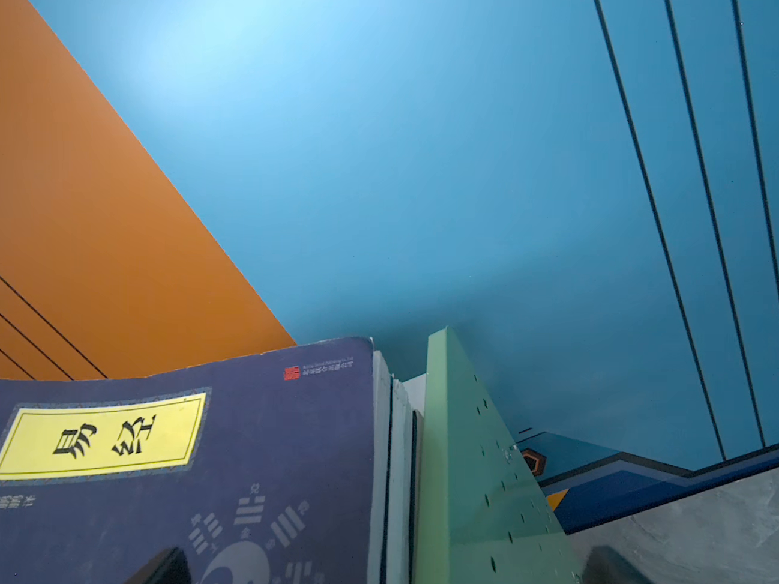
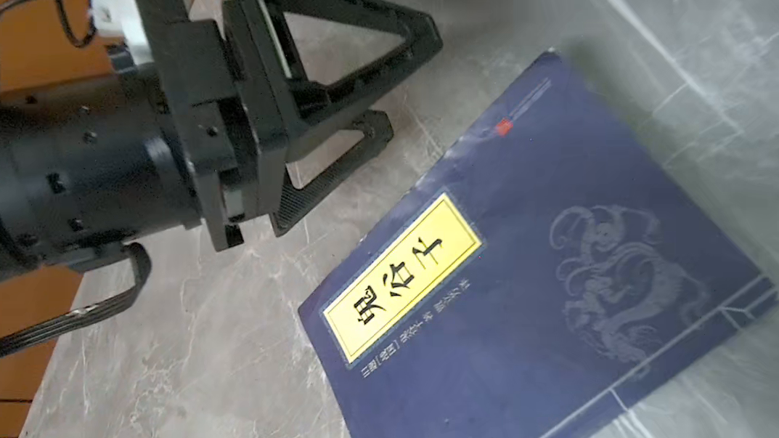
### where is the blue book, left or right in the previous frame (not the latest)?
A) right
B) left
B)

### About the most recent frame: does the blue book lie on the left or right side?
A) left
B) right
B)

